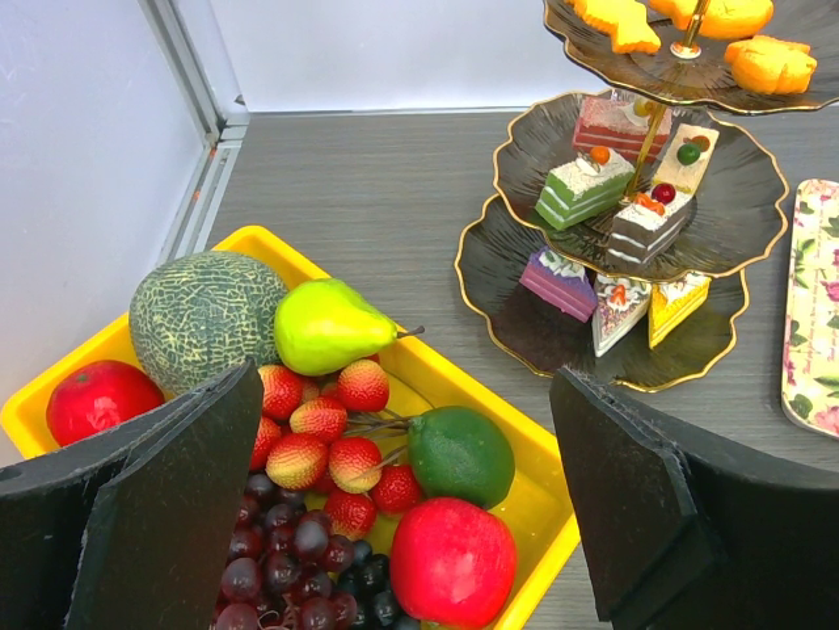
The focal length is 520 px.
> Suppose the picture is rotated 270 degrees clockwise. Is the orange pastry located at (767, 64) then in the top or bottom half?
Top
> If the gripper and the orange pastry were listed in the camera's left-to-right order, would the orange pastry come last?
Yes
